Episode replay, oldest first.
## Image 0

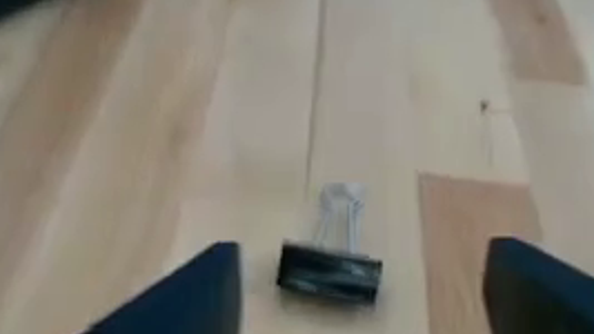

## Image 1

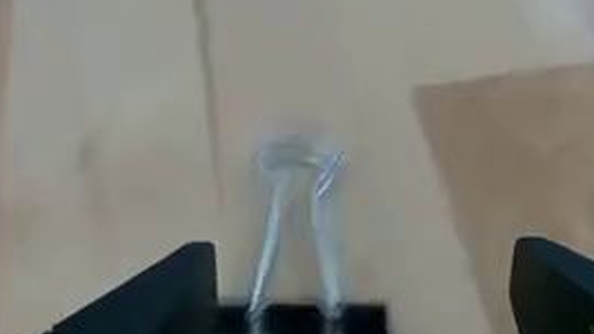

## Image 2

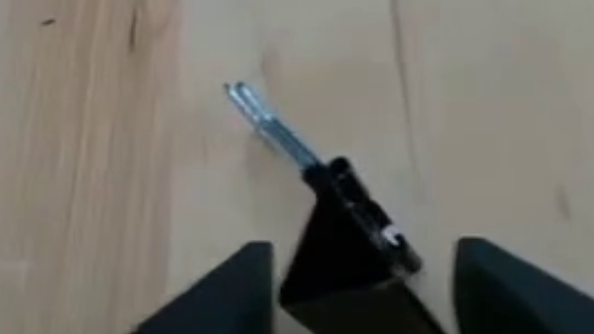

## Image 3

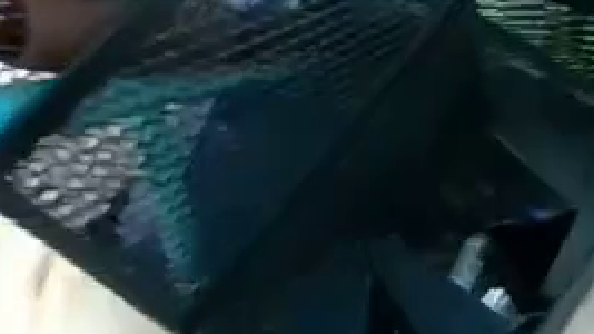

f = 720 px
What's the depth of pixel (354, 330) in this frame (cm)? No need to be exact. 8 centimetres
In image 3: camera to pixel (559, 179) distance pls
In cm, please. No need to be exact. 15 centimetres
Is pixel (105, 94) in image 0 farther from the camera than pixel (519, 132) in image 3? Yes
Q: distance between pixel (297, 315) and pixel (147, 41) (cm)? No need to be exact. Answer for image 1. 8 centimetres
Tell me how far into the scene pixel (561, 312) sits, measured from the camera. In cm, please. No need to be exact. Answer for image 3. 14 centimetres
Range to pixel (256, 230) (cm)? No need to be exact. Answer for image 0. 26 centimetres
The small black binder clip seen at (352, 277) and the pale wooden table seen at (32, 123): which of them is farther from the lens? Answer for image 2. The pale wooden table
